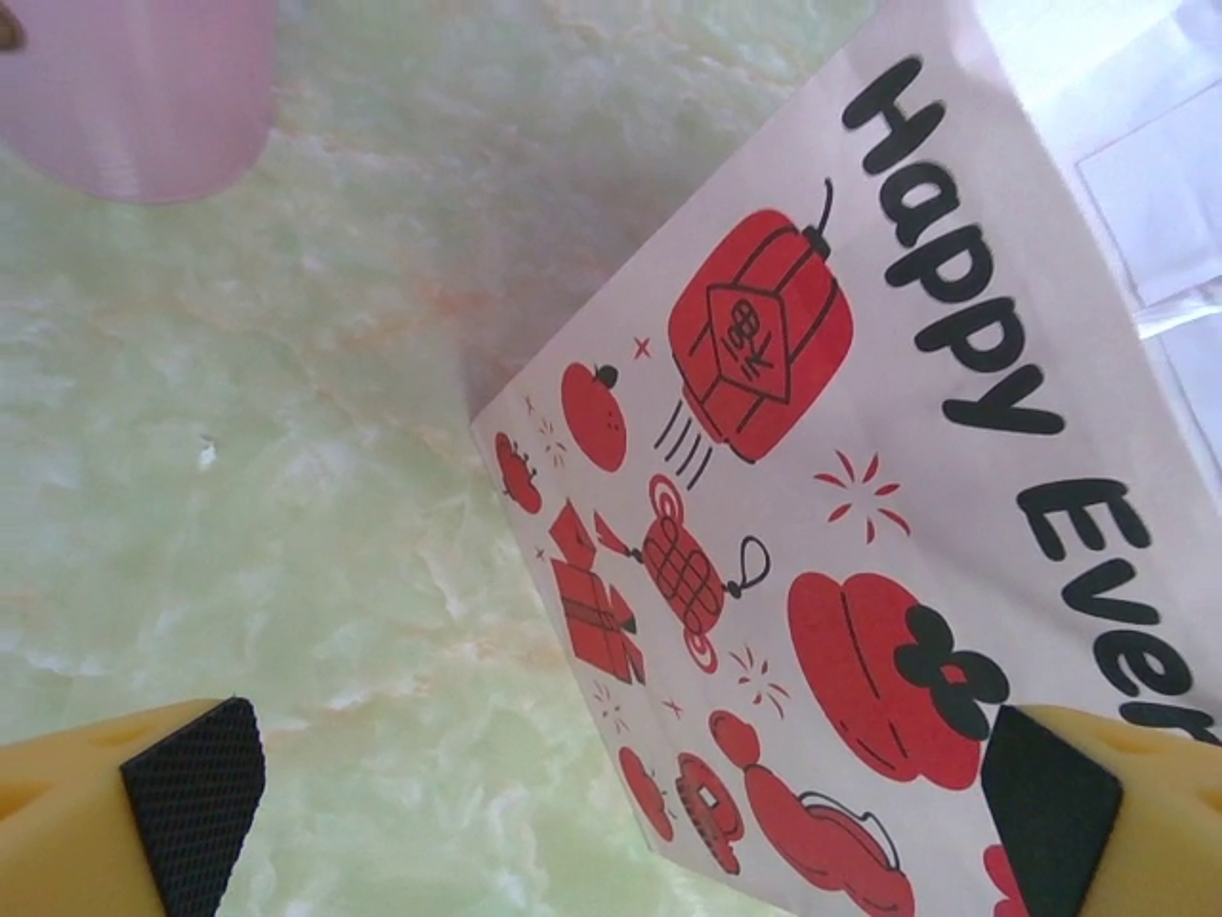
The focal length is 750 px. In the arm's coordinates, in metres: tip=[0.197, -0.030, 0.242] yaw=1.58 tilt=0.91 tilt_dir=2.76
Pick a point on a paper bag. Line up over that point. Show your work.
Paper bag: pixel (860, 574)
Where the gripper would land: (364, 689)
Gap right in the picture ≈ 0.078 m
Gap up in the picture ≈ 0.026 m
Picture right, in the arm's axes = (cos(yaw), sin(yaw)) = (cos(1.58), sin(1.58)) = (-0.009, 1.000)
Picture up, in the arm's axes = (-sin(yaw), cos(yaw)) = (-1.000, -0.009)
Move = gap right · picture right + gap up · picture up = 0.078 · (-0.009, 1.000) + 0.026 · (-1.000, -0.009) = (-0.027, 0.078) m
Goal = tip + move = (0.197, -0.030) + (-0.027, 0.078) = (0.170, 0.048) m
Length of the move = √((-0.027)² + 0.078²) = 0.083 m
Lined up to begin with (within 0.02 m)? 0.083 ≥ 0.02, so no
